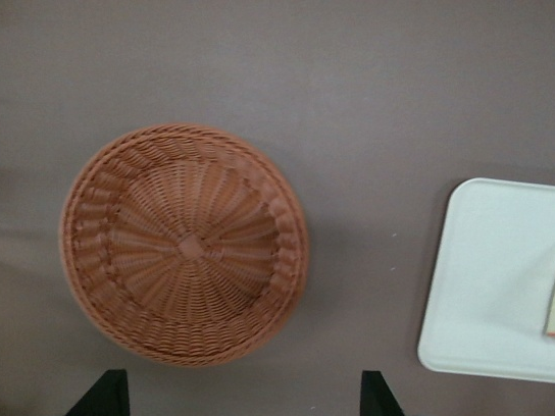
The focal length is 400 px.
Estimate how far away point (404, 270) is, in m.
0.523
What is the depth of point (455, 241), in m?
0.509
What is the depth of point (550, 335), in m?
0.538
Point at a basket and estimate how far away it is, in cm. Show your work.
Position in the image: (185, 239)
Endpoints: (61, 245), (307, 245)
Size in the image = 307 - 61 = 246 px
True size ≈ 28.9 cm
Distance from the camera = focal length · true size / size in the image = 400 · 28.9 / 246 = 47.0 cm
